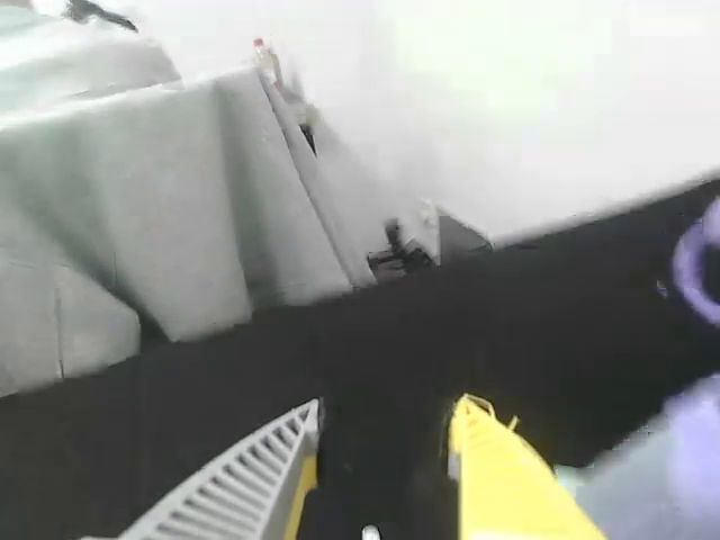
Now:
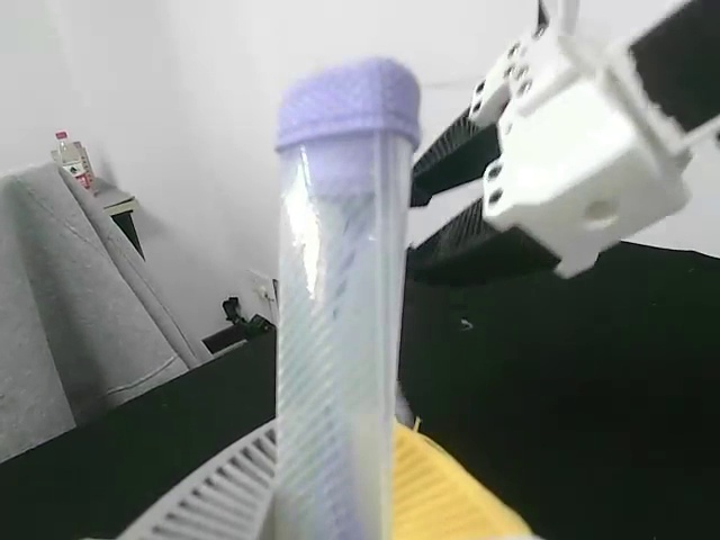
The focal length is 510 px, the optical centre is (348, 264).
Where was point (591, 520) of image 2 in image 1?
out of view
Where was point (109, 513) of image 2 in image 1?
[275, 392]
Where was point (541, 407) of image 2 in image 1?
out of view
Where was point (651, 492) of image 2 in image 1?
out of view
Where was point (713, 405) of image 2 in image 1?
out of view
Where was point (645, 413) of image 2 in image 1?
out of view
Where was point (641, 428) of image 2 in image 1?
out of view
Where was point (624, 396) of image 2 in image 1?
out of view
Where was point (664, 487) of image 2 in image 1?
out of view
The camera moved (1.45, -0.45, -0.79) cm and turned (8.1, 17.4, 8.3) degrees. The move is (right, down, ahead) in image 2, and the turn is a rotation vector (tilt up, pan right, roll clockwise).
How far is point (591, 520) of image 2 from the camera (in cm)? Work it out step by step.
Same point in image 1: out of view, so can't triangulate
Depth by eye: about 33.1 cm
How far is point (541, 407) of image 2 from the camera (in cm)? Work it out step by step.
Same point in image 1: out of view, so can't triangulate
Depth by eye: about 42.1 cm
